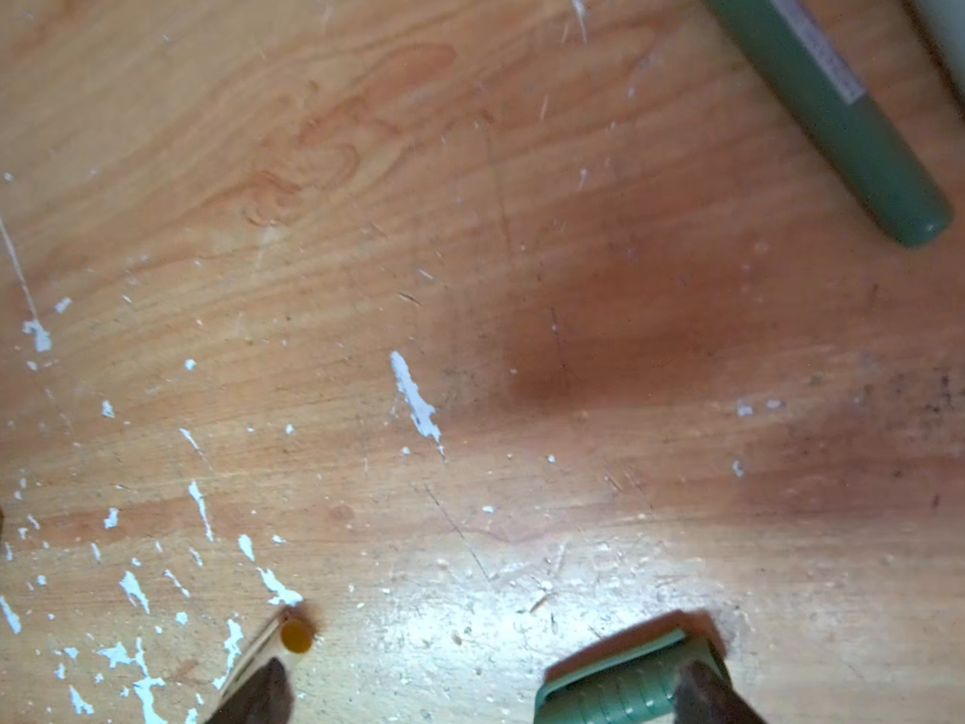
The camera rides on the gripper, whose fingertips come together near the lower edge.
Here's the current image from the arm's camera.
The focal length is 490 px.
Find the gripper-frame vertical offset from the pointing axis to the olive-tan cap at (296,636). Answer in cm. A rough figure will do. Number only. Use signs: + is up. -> -6
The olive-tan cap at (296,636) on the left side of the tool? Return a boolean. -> true
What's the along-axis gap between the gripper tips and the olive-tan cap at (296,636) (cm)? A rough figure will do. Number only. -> 6
